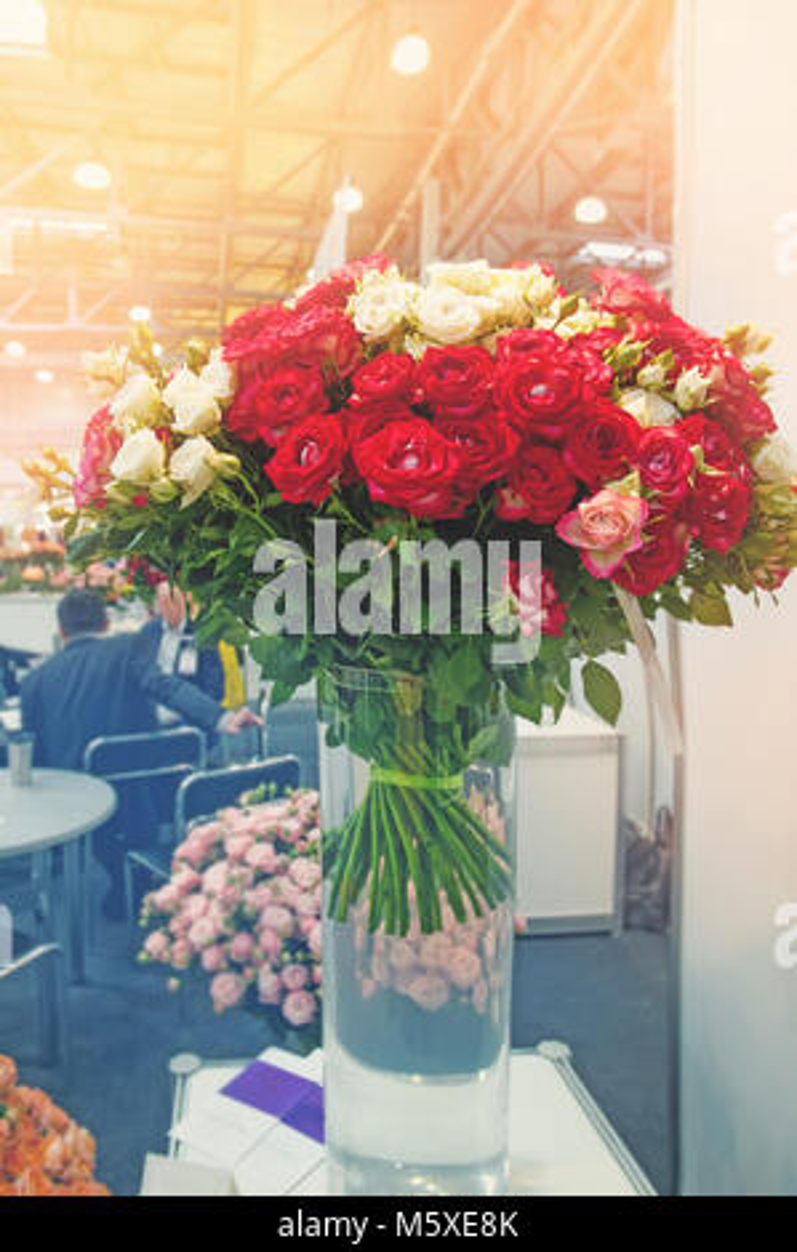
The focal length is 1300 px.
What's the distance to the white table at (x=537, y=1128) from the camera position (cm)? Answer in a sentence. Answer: From the lens, the white table at (x=537, y=1128) is about 148.5 cm away.
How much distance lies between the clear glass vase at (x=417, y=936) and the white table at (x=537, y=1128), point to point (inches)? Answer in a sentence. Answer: Between the clear glass vase at (x=417, y=936) and the white table at (x=537, y=1128), the distance is 16.6 in.
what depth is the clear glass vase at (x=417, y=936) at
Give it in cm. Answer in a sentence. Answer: From the viewpoint of this photo, the clear glass vase at (x=417, y=936) is 120.9 cm away.
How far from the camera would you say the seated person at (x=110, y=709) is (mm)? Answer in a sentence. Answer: From the lens, the seated person at (x=110, y=709) is about 3580 mm away.
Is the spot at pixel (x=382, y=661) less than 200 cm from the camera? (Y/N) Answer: Y
